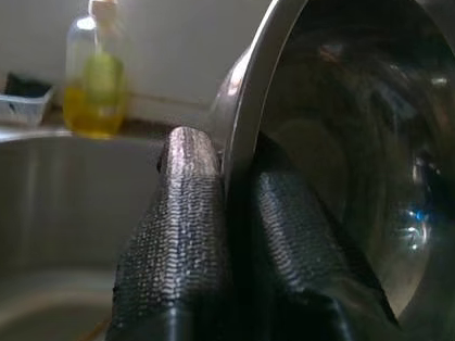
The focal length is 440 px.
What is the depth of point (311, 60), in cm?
15.7
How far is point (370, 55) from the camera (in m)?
0.162
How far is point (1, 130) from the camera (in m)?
0.477
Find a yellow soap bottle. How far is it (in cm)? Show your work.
Position in the image: (96, 100)
Endpoints: (66, 47), (126, 51)
Apparent size = √((126 - 66)² + (51 - 47)²) = 60 px
Physical size ≈ 7.0 cm
Distance from the camera = focal length × physical size / apparent size = 440 × 7.0 / 60 = 51.3 cm
